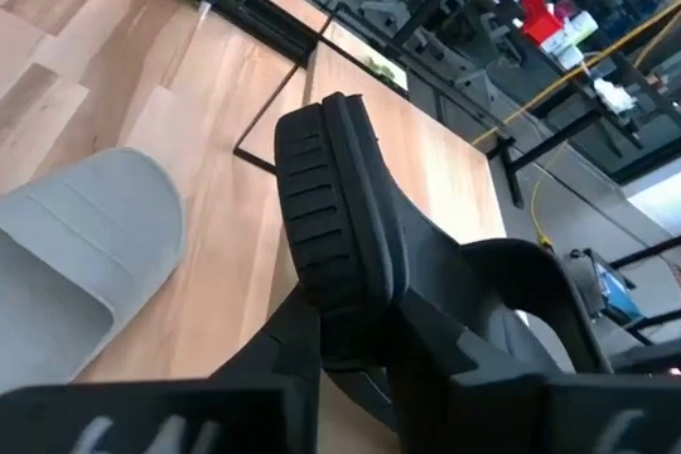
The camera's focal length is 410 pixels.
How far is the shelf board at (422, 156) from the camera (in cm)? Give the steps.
Real size ≈ 19.8 cm
Edge pixels: (319, 64), (504, 228)
Size in the image = sqrt((504 - 319)^2 + (228 - 64)^2) = 247 px
Distance = focal length * real size / size in the image = 410 * 19.8 / 247 = 32.9 cm
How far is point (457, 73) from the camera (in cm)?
360.0
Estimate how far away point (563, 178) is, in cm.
381.2
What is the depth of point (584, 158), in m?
4.48
